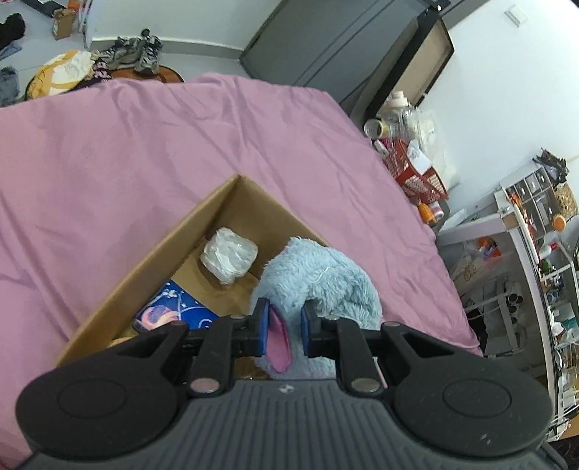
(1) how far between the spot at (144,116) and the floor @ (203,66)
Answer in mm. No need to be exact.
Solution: 1189
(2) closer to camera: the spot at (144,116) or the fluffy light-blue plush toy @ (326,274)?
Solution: fluffy light-blue plush toy @ (326,274)
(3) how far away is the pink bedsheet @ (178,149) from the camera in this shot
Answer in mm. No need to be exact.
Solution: 294
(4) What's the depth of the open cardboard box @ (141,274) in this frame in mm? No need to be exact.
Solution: 141
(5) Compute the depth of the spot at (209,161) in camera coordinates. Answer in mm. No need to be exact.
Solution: 314
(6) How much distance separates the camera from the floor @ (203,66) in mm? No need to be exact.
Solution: 1181
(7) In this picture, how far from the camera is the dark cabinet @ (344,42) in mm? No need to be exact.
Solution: 1012
